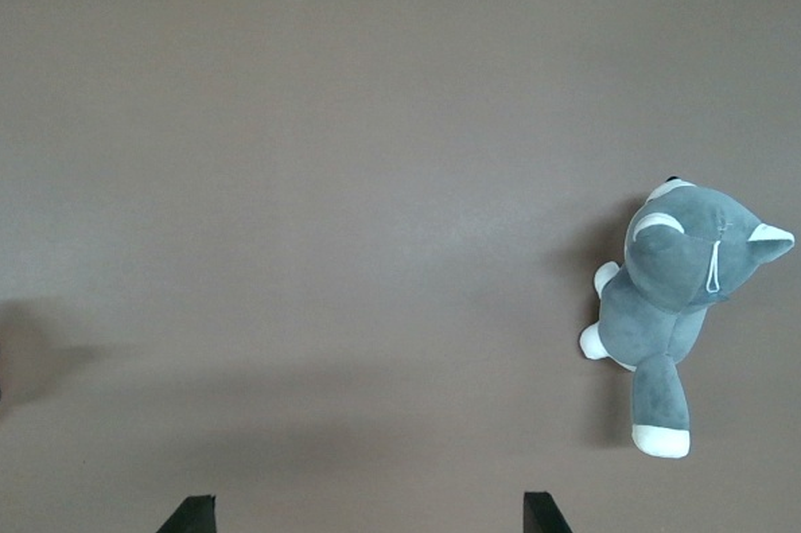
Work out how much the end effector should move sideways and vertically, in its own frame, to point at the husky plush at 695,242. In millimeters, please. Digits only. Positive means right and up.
268, 86
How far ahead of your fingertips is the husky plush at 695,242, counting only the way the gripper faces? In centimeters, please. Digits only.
29.8
